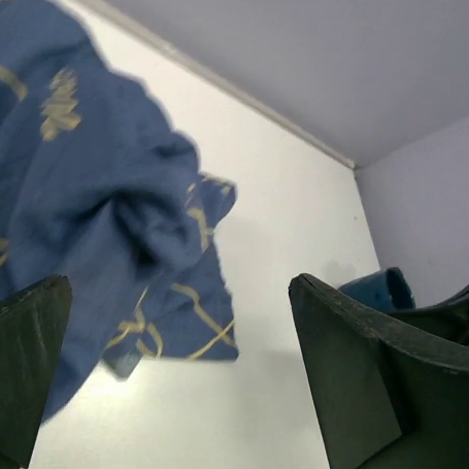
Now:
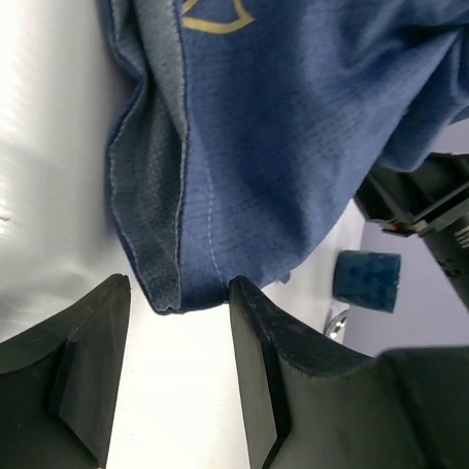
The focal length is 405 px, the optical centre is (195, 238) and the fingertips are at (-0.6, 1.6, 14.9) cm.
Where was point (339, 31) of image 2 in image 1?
[42, 242]
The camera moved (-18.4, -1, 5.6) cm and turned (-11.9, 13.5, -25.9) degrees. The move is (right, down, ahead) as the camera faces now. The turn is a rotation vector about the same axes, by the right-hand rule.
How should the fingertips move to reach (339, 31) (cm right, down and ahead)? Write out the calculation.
Match in image 1: (42, 242)
Lens distortion: small
Without the rotation = (42, 242) rotated by (11.9, -13.5, 25.9) degrees = (-49, 51)
Disparity in x = -49 − 339 = -388 px
Pixels from centre = -49 − 195 = -244 px
Depth = (focal length × move right − pixels from centre × move ahead) ÷ disparity = (405 × (-18.4) − (-244) × 5.6) ÷ (-388) = (-7452 − (-1366.4)) ÷ (-388) = -6085.6 ÷ (-388) = 15.7 cm
Right of the camera = (x − centre x) × depth ÷ focal length = (339 − 195) × 15.7 ÷ 405 = 5.6 cm
Down from the camera = (y − centre y) × depth ÷ focal length = (31 − 238) × 15.7 ÷ 405 = -8.0 cm
Offset = (right, down, depth) − fingertips = (5.6, -8.0, 15.7) − (-0.6, 1.6, 14.9) = (6.2, -9.6, 0.8) cm
Would closing now pinch that exact spot? no
